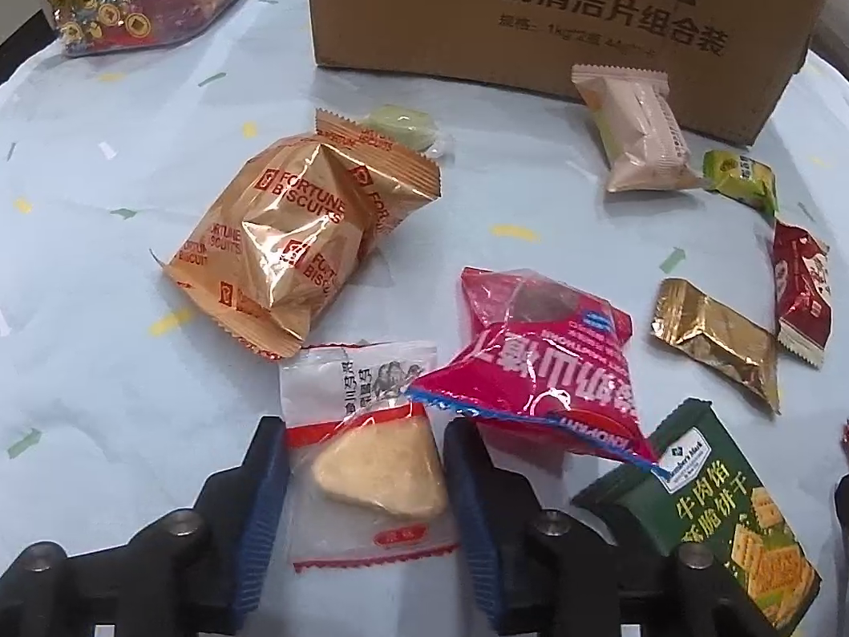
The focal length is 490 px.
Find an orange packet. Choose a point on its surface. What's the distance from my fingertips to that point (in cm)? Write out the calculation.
Where the fingertips would meet: pixel (365, 434), depth ≈ 13.1 cm
Orange packet: pixel (307, 208), depth ≈ 12.7 cm
Forward = object depth − fingertip depth = 12.7 − 13.1 = -0.4 cm
Right of the fingertips ≈ -1.5 cm
Down from the fingertips ≈ -6.0 cm
Distance = √(forward² + right² + down²) = √((-0.4)² + (-1.5)² + (-6.0)²) = 6.2 cm
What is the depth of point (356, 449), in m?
0.116
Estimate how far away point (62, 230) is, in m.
0.170
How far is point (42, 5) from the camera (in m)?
0.224
